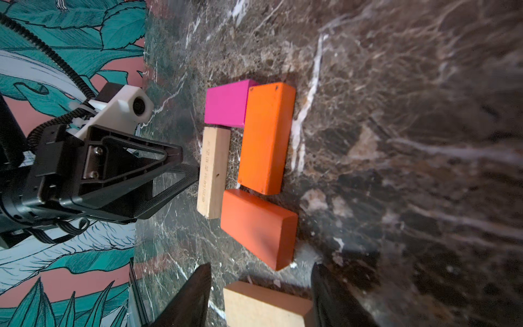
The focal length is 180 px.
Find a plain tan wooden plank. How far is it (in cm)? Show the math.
Location: (216, 136)
Edge pixels: (209, 218), (217, 127)
Span in the image = √((217 - 209)² + (218 - 127)²) = 91 px
Actual span ≈ 7.3 cm
Distance from the camera = focal length · actual span / span in the image = 180 · 7.3 / 91 = 14.4 cm
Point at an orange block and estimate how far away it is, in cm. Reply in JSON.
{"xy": [271, 98], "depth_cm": 10.6}
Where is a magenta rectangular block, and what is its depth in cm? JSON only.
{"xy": [226, 101], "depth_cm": 14.0}
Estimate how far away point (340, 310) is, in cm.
6.4
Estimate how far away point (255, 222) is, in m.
0.11
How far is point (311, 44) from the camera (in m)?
0.10
